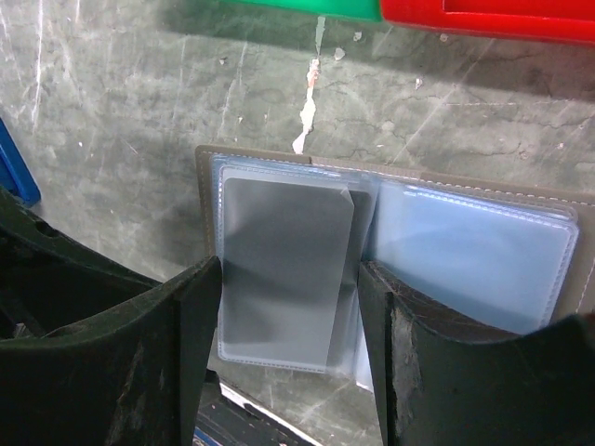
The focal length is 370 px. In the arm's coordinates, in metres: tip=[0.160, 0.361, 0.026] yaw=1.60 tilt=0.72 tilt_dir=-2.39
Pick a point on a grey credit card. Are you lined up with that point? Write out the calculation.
Grey credit card: at (284, 261)
Where the gripper would land if lowered vertically: (296, 261)
Error right in the image ~ -0.001 m
Error up in the image ~ 0.003 m
Image right, in the arm's axes = (cos(yaw), sin(yaw)) = (cos(1.60), sin(1.60)) = (-0.029, 1.000)
Image up, in the arm's axes = (-sin(yaw), cos(yaw)) = (-1.000, -0.029)
Move = error right * image right + error up * image up = -0.001 * (-0.029, 1.000) + 0.003 * (-1.000, -0.029) = (-0.003, -0.001) m
New position = tip + move = (0.160, 0.361) + (-0.003, -0.001) = (0.157, 0.360) m
Length of the move = sqrt((-0.003)**2 + (-0.001)**2) = 0.003 m
Lined up (within 0.02 m)? 0.003 < 0.02, so yes
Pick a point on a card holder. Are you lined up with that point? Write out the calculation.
Card holder: at (446, 176)
Where the gripper would land if lowered vertically: (296, 261)
Error right in the image ~ 0.050 m
Error up in the image ~ 0.038 m
Image right, in the arm's axes = (cos(yaw), sin(yaw)) = (cos(1.60), sin(1.60)) = (-0.029, 1.000)
Image up, in the arm's axes = (-sin(yaw), cos(yaw)) = (-1.000, -0.029)
Move = error right * image right + error up * image up = 0.050 * (-0.029, 1.000) + 0.038 * (-1.000, -0.029) = (-0.039, 0.049) m
New position = tip + move = (0.160, 0.361) + (-0.039, 0.049) = (0.121, 0.410) m
Length of the move = sqrt((-0.039)**2 + 0.049**2) = 0.063 m
Lined up (within 0.02 m)? 0.063 >= 0.02, so no
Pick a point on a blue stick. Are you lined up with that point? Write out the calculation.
Blue stick: at (15, 172)
Where the gripper would land if lowered vertically: (296, 261)
Error right in the image ~ -0.233 m
Error up in the image ~ 0.010 m
Image right, in the arm's axes = (cos(yaw), sin(yaw)) = (cos(1.60), sin(1.60)) = (-0.029, 1.000)
Image up, in the arm's axes = (-sin(yaw), cos(yaw)) = (-1.000, -0.029)
Move = error right * image right + error up * image up = -0.233 * (-0.029, 1.000) + 0.010 * (-1.000, -0.029) = (-0.003, -0.233) m
New position = tip + move = (0.160, 0.361) + (-0.003, -0.233) = (0.157, 0.128) m
Length of the move = sqrt((-0.003)**2 + (-0.233)**2) = 0.233 m
Lined up (within 0.02 m)? 0.233 >= 0.02, so no
